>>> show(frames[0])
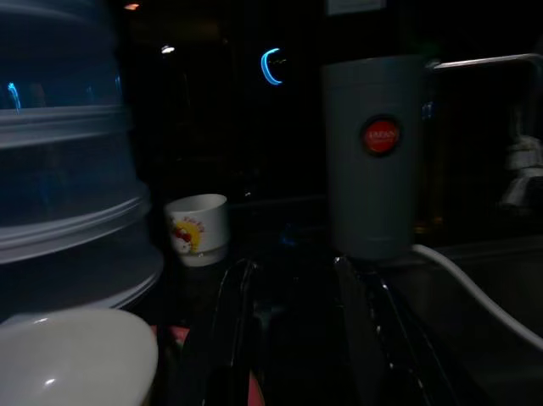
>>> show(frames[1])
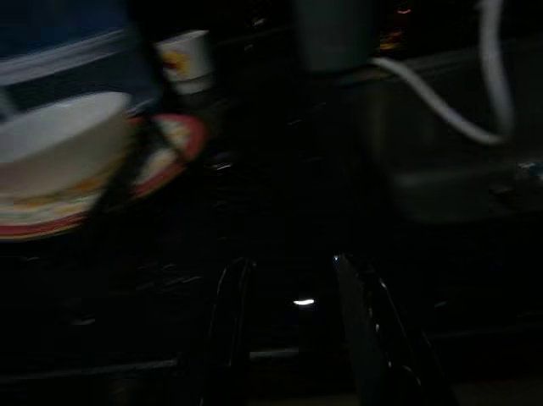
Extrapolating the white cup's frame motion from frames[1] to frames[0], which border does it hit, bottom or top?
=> Bottom.
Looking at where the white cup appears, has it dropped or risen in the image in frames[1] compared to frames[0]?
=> Risen.
